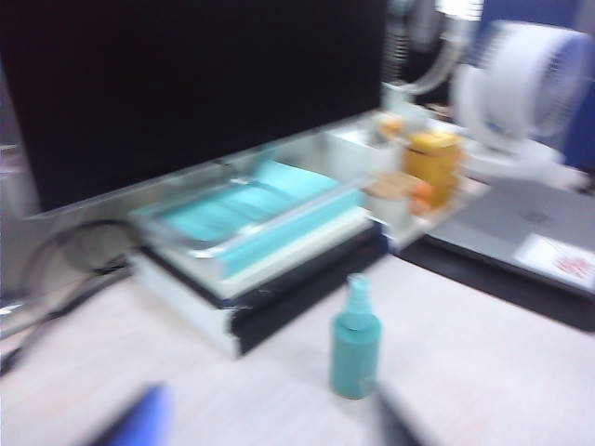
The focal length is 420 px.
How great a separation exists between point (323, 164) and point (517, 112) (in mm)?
359

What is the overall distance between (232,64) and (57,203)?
218 mm

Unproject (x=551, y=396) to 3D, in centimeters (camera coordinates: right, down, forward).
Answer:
(23.1, 16.2, 39.7)

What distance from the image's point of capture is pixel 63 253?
0.521m

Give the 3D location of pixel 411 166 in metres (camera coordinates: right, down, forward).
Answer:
(0.182, -0.099, 0.727)

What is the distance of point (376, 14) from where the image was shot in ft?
1.944

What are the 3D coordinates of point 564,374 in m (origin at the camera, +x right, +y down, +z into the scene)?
(0.257, 0.150, 0.420)

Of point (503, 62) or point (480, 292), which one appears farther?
point (503, 62)

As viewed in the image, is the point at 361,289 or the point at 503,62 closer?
the point at 361,289

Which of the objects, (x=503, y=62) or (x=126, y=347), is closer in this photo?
(x=126, y=347)

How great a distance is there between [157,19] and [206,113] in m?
0.098

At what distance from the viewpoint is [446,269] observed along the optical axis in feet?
1.904

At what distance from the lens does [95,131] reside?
36.0cm

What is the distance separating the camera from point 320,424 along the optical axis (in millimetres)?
373

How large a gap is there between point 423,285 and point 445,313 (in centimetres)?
5.8

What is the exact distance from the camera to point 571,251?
0.583m

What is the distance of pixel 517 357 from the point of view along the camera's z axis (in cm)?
44.1

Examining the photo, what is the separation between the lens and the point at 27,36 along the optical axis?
0.302 meters

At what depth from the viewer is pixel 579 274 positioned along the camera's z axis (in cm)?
53.3

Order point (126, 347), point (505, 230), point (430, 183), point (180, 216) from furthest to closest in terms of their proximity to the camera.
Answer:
point (430, 183) > point (505, 230) > point (180, 216) > point (126, 347)

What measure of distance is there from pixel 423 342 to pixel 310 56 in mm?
364

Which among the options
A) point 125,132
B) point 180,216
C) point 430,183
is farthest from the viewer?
point 430,183

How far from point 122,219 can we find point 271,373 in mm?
285
